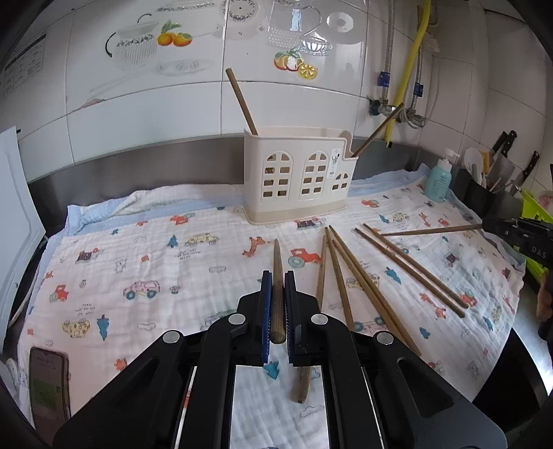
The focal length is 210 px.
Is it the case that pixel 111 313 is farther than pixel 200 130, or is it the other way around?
pixel 200 130

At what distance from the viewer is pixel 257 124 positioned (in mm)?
396

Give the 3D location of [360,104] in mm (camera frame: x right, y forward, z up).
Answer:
(203, 447, 297)

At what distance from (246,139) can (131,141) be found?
0.792 ft

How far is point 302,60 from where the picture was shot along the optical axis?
0.342 meters

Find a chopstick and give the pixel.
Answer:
[277,263]

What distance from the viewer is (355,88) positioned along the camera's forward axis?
416 mm

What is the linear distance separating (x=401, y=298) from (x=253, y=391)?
206 millimetres

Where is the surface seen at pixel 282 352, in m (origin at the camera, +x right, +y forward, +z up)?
(0.003, 0.175, -0.122)

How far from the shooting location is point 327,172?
0.327m

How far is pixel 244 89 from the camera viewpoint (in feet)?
1.130

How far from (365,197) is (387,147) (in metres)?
0.205

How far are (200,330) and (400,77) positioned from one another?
712mm

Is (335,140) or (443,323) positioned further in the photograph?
(335,140)

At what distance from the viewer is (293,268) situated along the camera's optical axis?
26.7cm

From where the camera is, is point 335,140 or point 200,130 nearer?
point 335,140

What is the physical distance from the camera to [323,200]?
35.9cm

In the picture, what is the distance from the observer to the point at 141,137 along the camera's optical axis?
1.039ft
